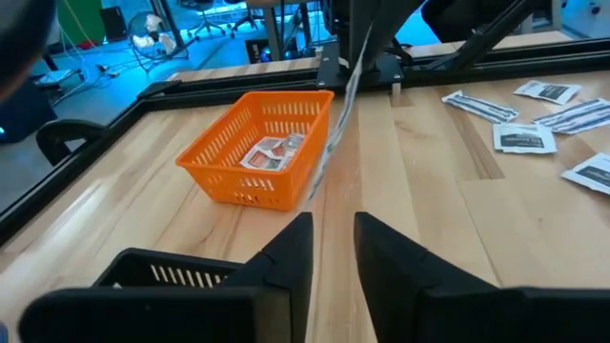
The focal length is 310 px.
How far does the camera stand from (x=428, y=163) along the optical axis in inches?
12.65

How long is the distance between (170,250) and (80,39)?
4841mm

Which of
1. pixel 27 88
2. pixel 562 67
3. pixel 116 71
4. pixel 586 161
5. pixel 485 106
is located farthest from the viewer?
pixel 116 71

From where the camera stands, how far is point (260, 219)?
0.29 meters

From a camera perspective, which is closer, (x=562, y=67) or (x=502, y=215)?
(x=502, y=215)

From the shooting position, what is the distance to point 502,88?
0.42 m

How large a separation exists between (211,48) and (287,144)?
376.4cm

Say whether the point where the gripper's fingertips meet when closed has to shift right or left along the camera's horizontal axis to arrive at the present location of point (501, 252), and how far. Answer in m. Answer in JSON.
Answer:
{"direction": "right", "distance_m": 0.135}

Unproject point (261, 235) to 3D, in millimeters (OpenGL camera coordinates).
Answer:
(-41, -55, -276)

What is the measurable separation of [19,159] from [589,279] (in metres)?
3.42

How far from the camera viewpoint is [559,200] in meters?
0.26

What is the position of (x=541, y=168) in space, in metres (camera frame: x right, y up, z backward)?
(0.224, 0.006, -0.291)

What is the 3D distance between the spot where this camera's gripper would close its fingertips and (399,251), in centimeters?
3.7

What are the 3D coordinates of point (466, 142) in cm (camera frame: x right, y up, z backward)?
(17.7, 3.5, -34.0)

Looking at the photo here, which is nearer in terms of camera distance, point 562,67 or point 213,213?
point 213,213

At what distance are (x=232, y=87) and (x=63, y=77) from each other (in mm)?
3983

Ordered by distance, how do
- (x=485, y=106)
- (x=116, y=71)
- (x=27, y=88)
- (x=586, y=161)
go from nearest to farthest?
(x=586, y=161) < (x=485, y=106) < (x=27, y=88) < (x=116, y=71)

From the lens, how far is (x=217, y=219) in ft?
0.99

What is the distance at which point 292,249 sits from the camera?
0.08 m

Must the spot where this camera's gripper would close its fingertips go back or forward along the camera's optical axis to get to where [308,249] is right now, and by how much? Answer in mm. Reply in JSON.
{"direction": "back", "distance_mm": 29}

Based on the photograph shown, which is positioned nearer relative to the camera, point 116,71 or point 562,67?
point 562,67

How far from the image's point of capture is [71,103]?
10.267ft

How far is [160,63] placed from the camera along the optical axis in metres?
3.60

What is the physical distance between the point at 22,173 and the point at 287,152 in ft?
9.43

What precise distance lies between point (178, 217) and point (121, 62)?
166.48 inches

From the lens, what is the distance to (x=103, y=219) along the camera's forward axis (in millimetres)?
325

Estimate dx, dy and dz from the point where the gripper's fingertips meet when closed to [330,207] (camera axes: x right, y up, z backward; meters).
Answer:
(0.012, -0.012, -0.183)
